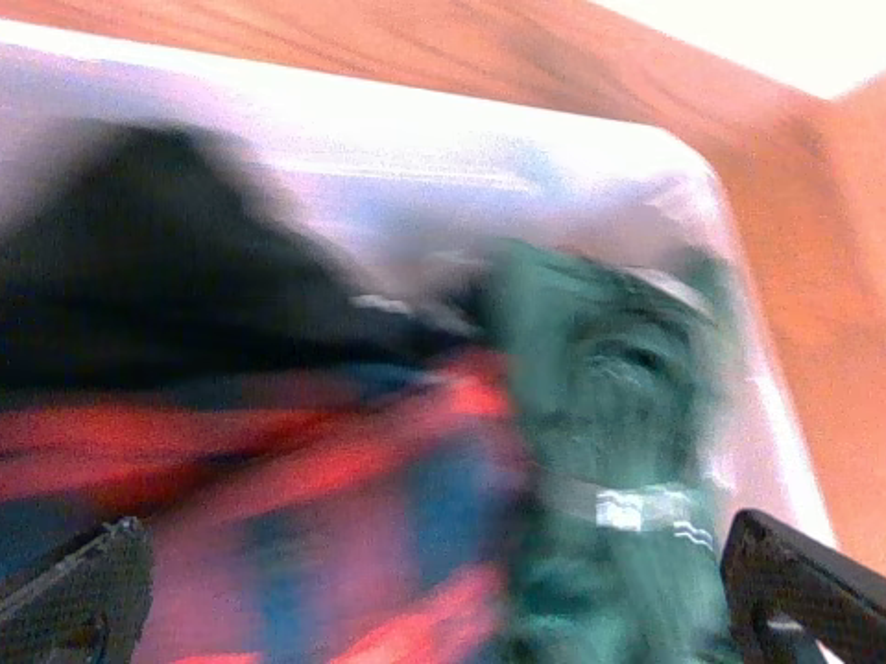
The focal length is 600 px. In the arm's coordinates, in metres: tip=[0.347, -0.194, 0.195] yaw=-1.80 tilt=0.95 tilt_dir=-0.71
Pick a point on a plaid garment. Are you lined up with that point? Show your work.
Plaid garment: at (327, 500)
Where the gripper would land if lowered straight down: (243, 546)
Offset right in the picture ≈ 0.024 m
Offset up in the picture ≈ 0.014 m
Picture right, in the arm's axes = (cos(yaw), sin(yaw)) = (cos(-1.80), sin(-1.80)) = (-0.227, -0.974)
Picture up, in the arm's axes = (-sin(yaw), cos(yaw)) = (0.974, -0.227)
Move = offset right · picture right + offset up · picture up = 0.024 · (-0.227, -0.974) + 0.014 · (0.974, -0.227) = (0.008, -0.027) m
New position = tip + move = (0.347, -0.194) + (0.008, -0.027) = (0.355, -0.221) m
Distance to move = √(0.008² + (-0.027)²) = 0.028 m
Lined up (within 0.02 m)? 0.028 ≥ 0.02, so no
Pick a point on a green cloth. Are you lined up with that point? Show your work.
Green cloth: at (617, 351)
Where the gripper would land if lowered straight down: (243, 546)
Offset right in the picture ≈ 0.129 m
Offset up in the picture ≈ 0.073 m
Picture right, in the arm's axes = (cos(yaw), sin(yaw)) = (cos(-1.80), sin(-1.80)) = (-0.227, -0.974)
Picture up, in the arm's axes = (-sin(yaw), cos(yaw)) = (0.974, -0.227)
Move = offset right · picture right + offset up · picture up = 0.129 · (-0.227, -0.974) + 0.073 · (0.974, -0.227) = (0.042, -0.142) m
New position = tip + move = (0.347, -0.194) + (0.042, -0.142) = (0.389, -0.336) m
Distance to move = √(0.042² + (-0.142)²) = 0.148 m
Lined up (within 0.02 m)? 0.148 ≥ 0.02, so no
